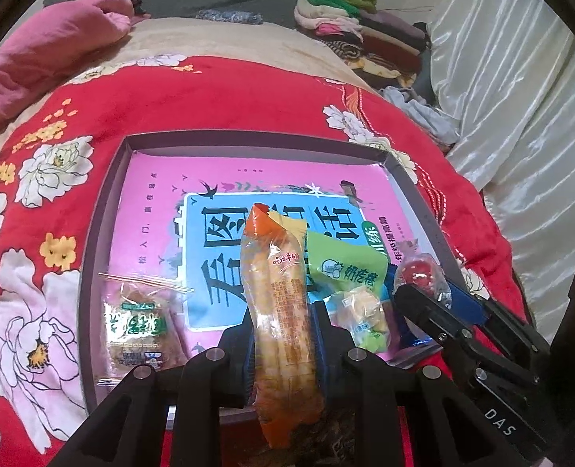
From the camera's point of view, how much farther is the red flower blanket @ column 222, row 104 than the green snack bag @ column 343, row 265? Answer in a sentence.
The red flower blanket @ column 222, row 104 sits deeper in the scene than the green snack bag @ column 343, row 265, by 5.5 inches.
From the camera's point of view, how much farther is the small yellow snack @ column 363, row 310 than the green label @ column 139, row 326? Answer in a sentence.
The small yellow snack @ column 363, row 310 sits deeper in the scene than the green label @ column 139, row 326, by 1.6 inches.
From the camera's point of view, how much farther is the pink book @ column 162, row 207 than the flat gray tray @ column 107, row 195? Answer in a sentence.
The pink book @ column 162, row 207 sits deeper in the scene than the flat gray tray @ column 107, row 195, by 1.2 inches.
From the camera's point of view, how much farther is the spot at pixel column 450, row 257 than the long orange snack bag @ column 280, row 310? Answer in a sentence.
The spot at pixel column 450, row 257 sits deeper in the scene than the long orange snack bag @ column 280, row 310, by 4.7 inches.
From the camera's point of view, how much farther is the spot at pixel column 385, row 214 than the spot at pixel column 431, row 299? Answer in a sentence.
The spot at pixel column 385, row 214 sits deeper in the scene than the spot at pixel column 431, row 299, by 5.3 inches.
